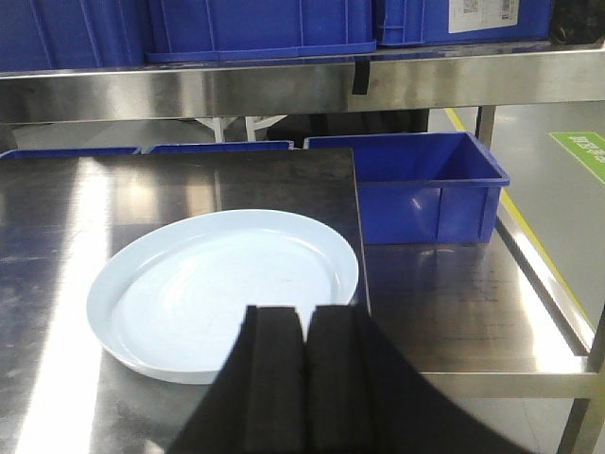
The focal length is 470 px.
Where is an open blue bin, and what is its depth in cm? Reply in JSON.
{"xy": [425, 189], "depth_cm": 104.9}
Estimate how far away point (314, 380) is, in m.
0.089
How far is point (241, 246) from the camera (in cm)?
39.0
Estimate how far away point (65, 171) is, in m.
0.573
